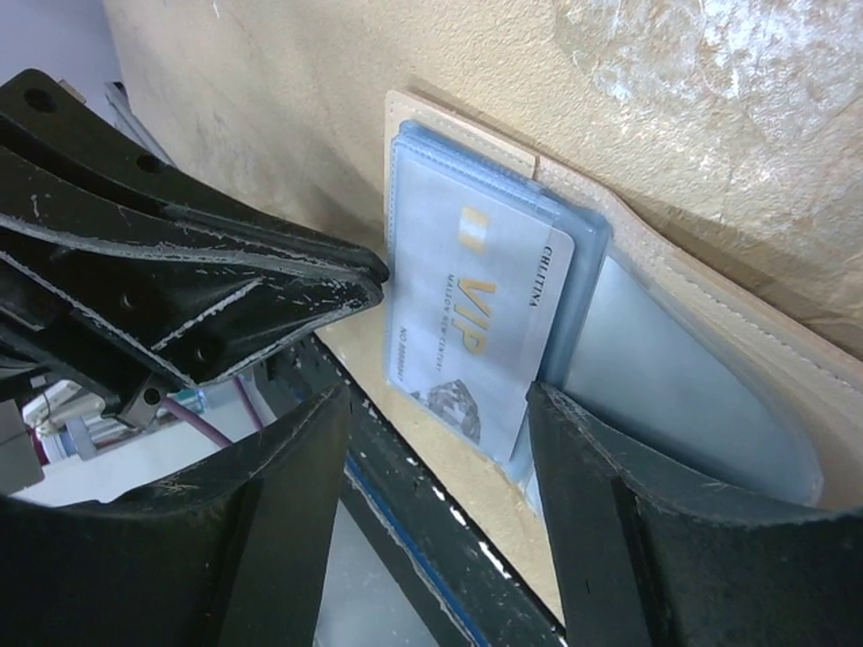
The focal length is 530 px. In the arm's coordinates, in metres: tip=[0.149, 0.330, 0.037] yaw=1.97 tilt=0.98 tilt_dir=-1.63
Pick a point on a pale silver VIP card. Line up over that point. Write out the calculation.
Pale silver VIP card: at (480, 268)
Where the gripper would land: (481, 376)
Error right in the picture ≈ 0.001 m
Error up in the picture ≈ 0.035 m
Picture right, in the arm's axes = (cos(yaw), sin(yaw)) = (cos(1.97), sin(1.97)) = (-0.389, 0.921)
Picture up, in the arm's axes = (-sin(yaw), cos(yaw)) = (-0.921, -0.389)
Move = error right × picture right + error up × picture up = 0.001 × (-0.389, 0.921) + 0.035 × (-0.921, -0.389) = (-0.033, -0.013) m
New position = tip + move = (0.149, 0.330) + (-0.033, -0.013) = (0.116, 0.317) m
Length of the move = √((-0.033)² + (-0.013)²) = 0.035 m
Already lined up (within 0.02 m)? 0.035 ≥ 0.02, so no
